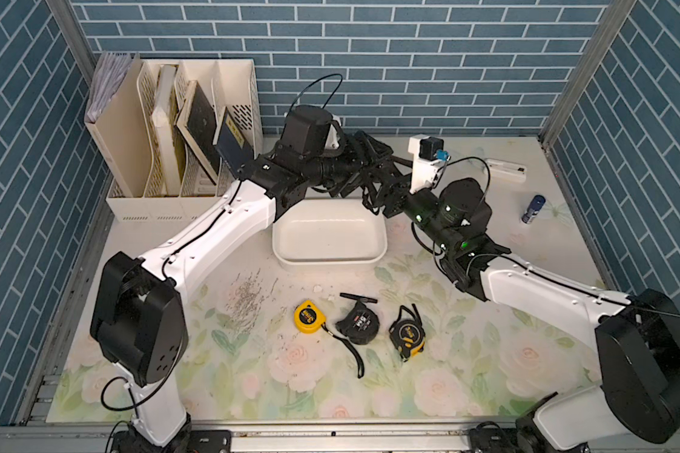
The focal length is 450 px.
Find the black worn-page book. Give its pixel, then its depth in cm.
(195, 124), 100.4 cm
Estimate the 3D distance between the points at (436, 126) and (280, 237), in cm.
55.8
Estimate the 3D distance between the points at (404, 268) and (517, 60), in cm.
57.7
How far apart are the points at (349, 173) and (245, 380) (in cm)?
44.2
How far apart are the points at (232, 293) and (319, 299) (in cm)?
18.5
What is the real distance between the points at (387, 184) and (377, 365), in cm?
37.1
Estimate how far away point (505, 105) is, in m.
1.19
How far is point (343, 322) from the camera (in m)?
0.87
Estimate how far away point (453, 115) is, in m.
1.22
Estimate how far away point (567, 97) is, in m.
1.15
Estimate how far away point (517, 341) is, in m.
0.90
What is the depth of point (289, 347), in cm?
87.0
